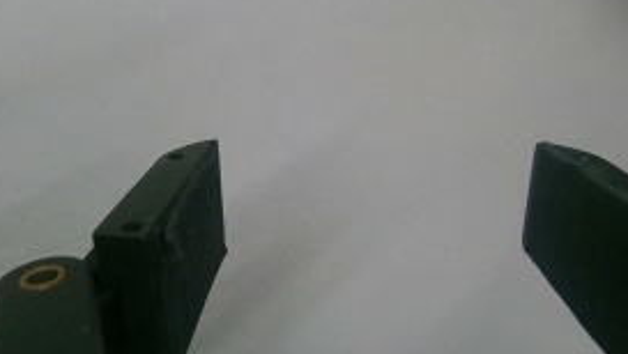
> Tell me the distance from the viewpoint to the surface at (267, 297). Tell me briefly.
About 14.6 centimeters from the camera.
> Tell me the distance from the viewpoint to the surface at (484, 201). Tell me briefly.
It's about 18.6 centimeters away.
> How much distance separates the camera from the surface at (346, 258)? Tell me briefly.
15.9 centimeters.
> Tell me which of the surface at (320, 240) and the surface at (205, 19) is more distant from the lens. Tell me briefly.
The surface at (205, 19), it's more distant.
> What's the distance from my viewpoint to the surface at (518, 352)? Tell me briefly.
I'd estimate 16.1 centimeters.
> How far into the scene is the surface at (113, 14), counting from the camera? Tell me briefly.
It's 17.6 centimeters away.
> Based on this photo, what's the distance between the surface at (518, 352) and the surface at (346, 258)? Tell me briefly.
Best guess: 6.5 centimeters.
